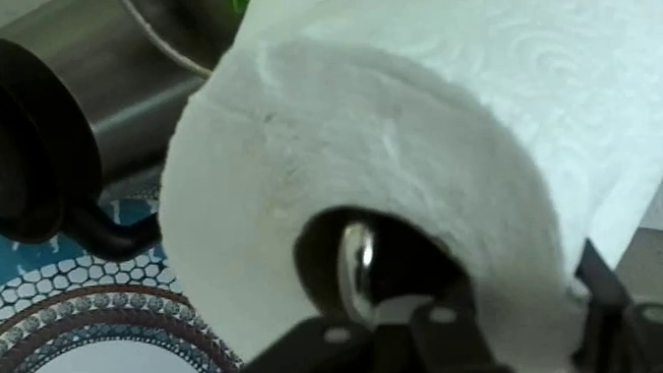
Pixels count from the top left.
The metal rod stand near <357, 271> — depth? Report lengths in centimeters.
approximately 15.6 cm
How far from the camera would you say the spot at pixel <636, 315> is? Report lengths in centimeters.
approximately 12.6 cm
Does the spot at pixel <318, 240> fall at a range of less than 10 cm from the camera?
no
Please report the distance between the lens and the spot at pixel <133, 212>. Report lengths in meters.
approximately 0.538 m
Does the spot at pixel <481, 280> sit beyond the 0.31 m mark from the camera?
no
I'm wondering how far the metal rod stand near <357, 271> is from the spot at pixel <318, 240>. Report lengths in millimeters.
approximately 13 mm
